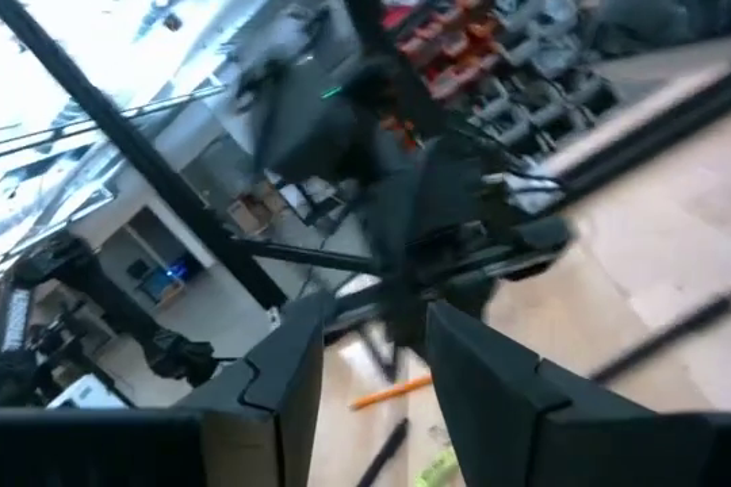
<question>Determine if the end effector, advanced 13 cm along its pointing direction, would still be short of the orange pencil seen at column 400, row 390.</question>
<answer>yes</answer>
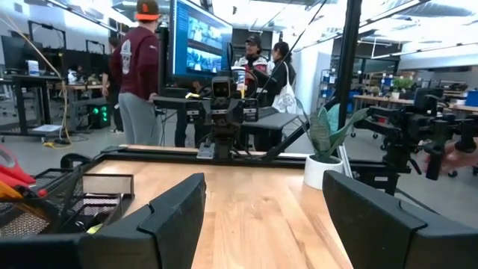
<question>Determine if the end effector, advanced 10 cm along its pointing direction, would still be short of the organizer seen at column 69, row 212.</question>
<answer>yes</answer>
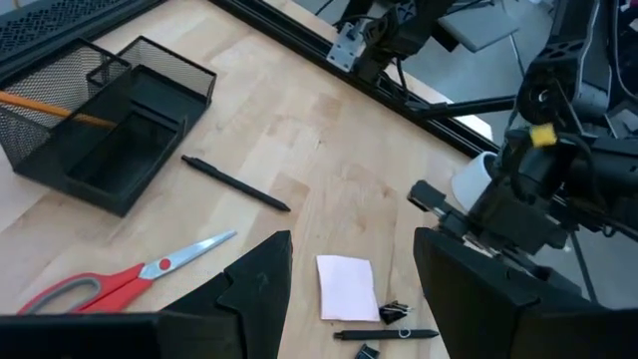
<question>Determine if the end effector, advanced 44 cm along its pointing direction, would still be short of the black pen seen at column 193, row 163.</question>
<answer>no</answer>
